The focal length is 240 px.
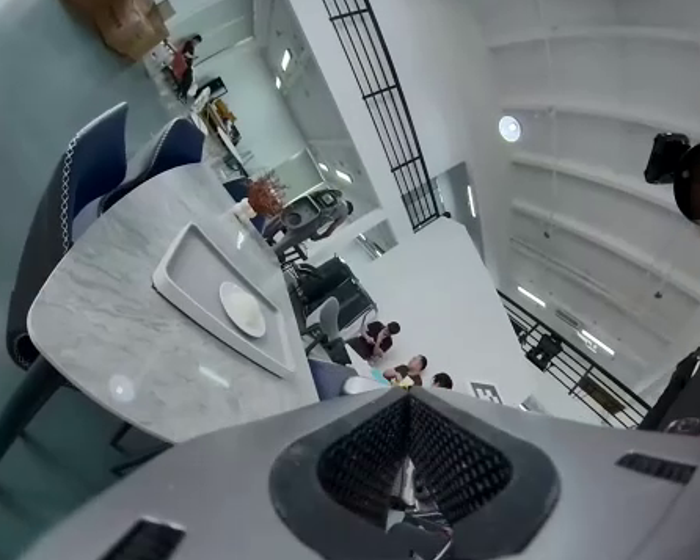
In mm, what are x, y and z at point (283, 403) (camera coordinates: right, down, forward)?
(-154, 270, 500)

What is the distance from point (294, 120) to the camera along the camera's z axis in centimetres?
537.6

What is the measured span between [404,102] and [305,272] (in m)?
3.526

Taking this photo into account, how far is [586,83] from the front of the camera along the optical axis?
1889 mm

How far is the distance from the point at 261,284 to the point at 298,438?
842 millimetres

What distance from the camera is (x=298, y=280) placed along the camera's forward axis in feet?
12.629

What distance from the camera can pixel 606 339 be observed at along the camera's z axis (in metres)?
3.688

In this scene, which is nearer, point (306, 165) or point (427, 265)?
point (427, 265)

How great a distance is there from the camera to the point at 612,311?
343.9 centimetres

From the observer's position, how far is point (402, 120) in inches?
152.61

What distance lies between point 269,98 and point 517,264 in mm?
8186

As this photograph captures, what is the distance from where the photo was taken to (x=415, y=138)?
160.43 inches

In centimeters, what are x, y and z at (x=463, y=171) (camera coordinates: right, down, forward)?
(263.4, -262.1, 488.1)

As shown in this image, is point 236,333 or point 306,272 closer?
point 236,333

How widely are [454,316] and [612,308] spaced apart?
4519mm

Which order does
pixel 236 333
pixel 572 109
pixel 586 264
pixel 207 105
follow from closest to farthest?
pixel 236 333, pixel 572 109, pixel 586 264, pixel 207 105

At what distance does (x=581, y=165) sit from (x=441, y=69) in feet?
10.978

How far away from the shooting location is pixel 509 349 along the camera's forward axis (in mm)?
2535

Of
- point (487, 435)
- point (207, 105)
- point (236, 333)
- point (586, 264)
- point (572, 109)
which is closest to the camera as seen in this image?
point (487, 435)

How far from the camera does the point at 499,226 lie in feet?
18.016

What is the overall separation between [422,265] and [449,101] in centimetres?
346.0

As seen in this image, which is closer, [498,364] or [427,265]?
[498,364]

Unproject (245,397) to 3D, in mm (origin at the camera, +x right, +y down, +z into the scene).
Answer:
(-195, 211, 409)
